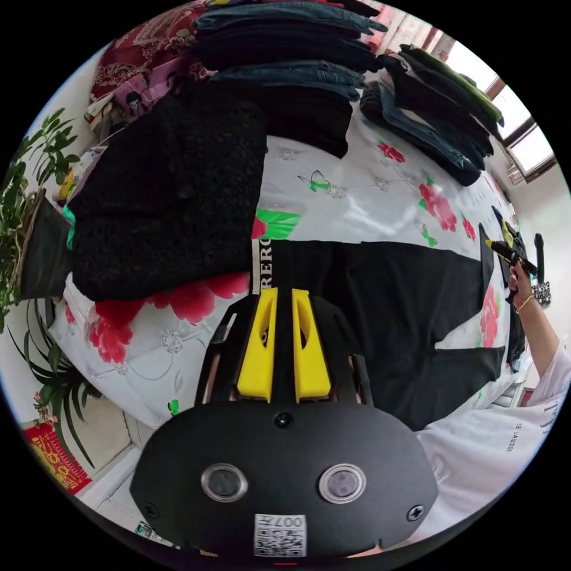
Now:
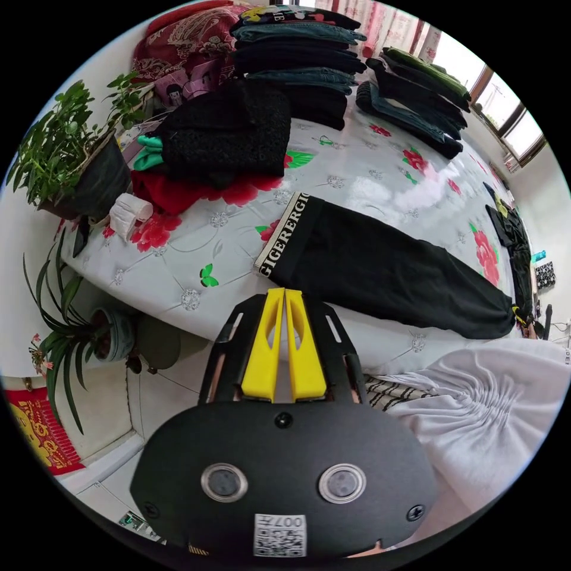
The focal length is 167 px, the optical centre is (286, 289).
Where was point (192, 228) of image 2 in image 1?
[146, 347]
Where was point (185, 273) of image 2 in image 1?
[154, 402]
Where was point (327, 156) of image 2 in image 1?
[319, 215]
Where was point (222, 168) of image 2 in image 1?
[151, 291]
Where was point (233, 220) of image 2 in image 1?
[188, 345]
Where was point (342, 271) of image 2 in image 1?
hidden
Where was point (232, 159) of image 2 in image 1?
[162, 275]
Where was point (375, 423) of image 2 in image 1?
on the gripper
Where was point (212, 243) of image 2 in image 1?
[171, 375]
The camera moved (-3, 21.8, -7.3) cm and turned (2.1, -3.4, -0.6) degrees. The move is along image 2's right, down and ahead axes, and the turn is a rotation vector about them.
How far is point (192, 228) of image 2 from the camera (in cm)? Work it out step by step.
In image 1: (146, 347)
Lens distortion: too large to triangulate
Depth by eye ≈ 28.2 cm
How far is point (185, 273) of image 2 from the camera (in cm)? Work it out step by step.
In image 1: (154, 402)
Lens distortion: too large to triangulate
Depth by eye ≈ 26.2 cm
